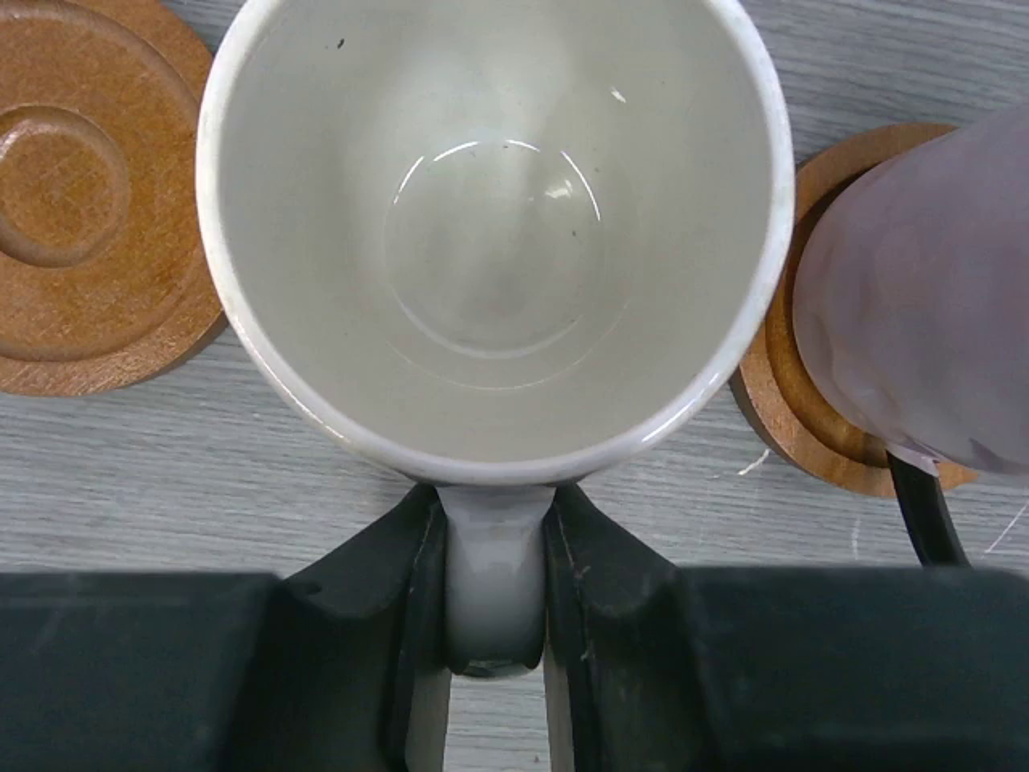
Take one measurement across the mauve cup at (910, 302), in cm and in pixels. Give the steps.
Physical span: about 7.0 cm
Opposite edges: (910, 151), (910, 447)
Span in the image = 447 - 151 = 296 px
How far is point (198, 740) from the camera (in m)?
0.034
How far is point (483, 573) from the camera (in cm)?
10.1
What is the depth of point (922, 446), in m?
0.148
